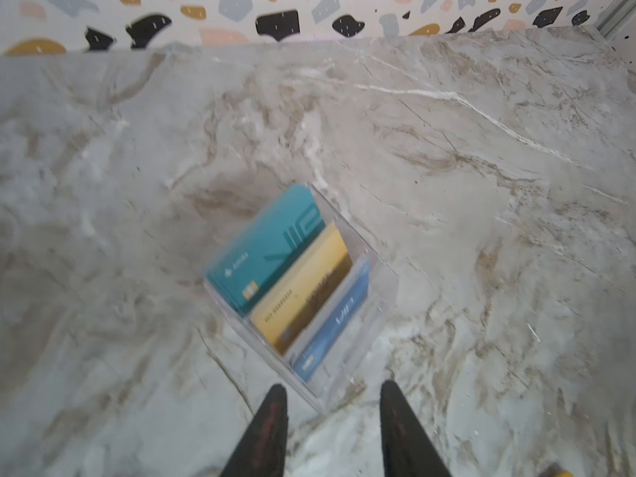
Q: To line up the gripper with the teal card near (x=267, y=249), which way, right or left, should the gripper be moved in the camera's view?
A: left
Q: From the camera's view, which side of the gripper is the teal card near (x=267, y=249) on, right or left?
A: left
